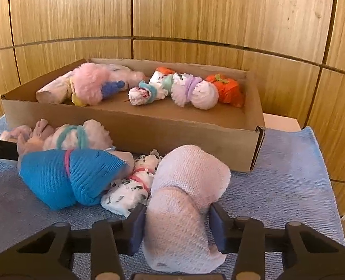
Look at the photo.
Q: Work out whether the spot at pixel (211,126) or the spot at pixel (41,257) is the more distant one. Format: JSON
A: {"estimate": "spot at pixel (211,126)"}
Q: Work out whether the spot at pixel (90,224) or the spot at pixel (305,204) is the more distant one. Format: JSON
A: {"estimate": "spot at pixel (305,204)"}
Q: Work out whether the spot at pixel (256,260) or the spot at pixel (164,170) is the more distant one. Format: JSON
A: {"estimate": "spot at pixel (164,170)"}
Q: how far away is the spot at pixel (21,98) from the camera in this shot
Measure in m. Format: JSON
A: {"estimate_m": 0.283}
